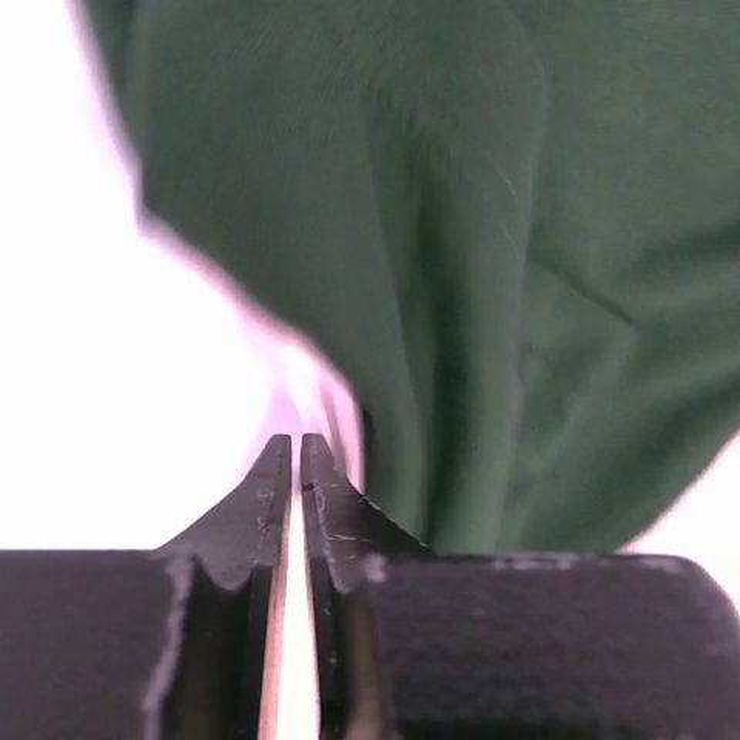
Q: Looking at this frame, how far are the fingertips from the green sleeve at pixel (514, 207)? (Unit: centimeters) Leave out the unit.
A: 7.7
